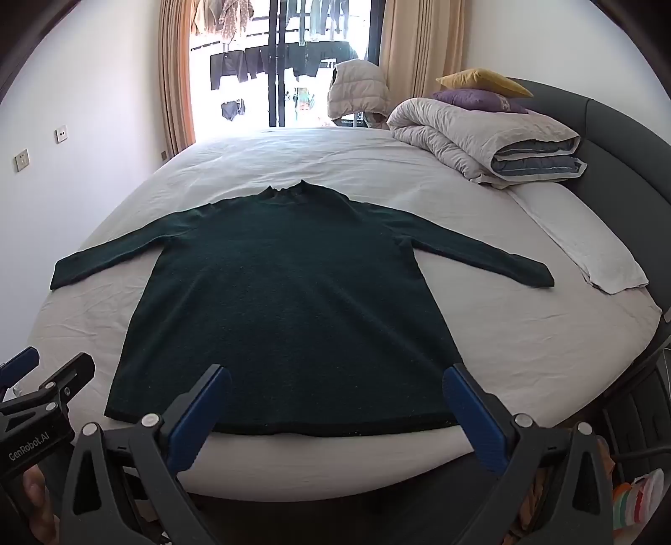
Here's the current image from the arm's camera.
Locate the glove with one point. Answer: I don't see the glove anywhere in the frame.
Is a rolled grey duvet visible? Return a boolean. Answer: true
